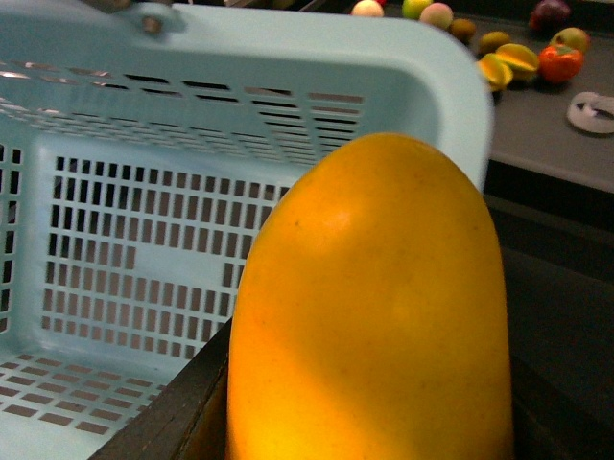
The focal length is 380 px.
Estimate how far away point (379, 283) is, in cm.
6.2
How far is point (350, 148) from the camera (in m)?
0.07
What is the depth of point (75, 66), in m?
0.18
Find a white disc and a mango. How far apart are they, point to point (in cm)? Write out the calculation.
White disc: at (590, 110), depth ≈ 73.6 cm
Mango: at (373, 307), depth ≈ 6.1 cm
Offset across the image ≈ 59.6 cm
Depth offset = 73.6 - 6.1 = 67.5 cm
Total distance = √(offset across the image² + depth offset²) = √(59.6² + 67.5²) = 90.0 cm
